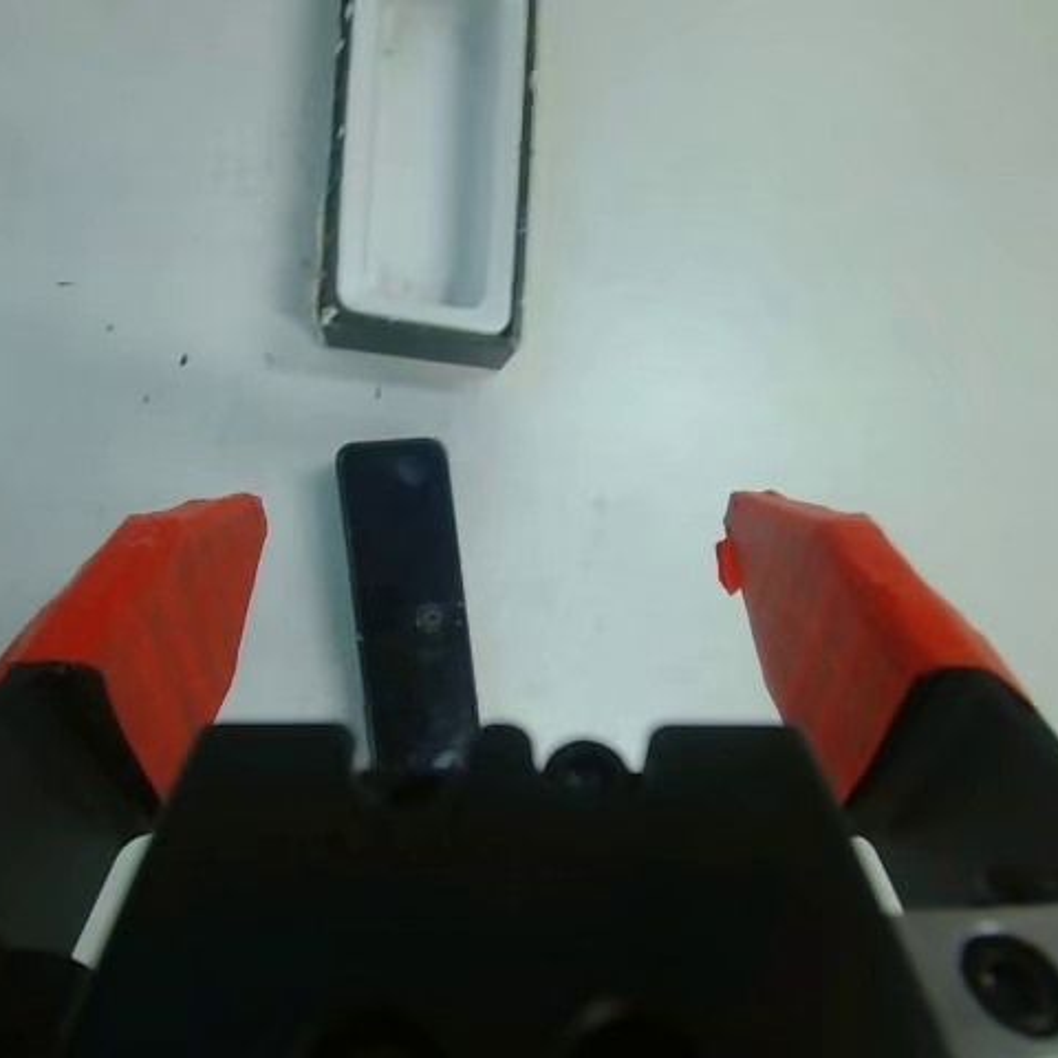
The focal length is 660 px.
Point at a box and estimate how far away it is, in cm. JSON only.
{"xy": [426, 177], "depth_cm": 17.5}
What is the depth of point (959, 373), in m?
0.223
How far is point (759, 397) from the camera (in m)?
0.203
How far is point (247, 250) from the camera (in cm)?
16.6
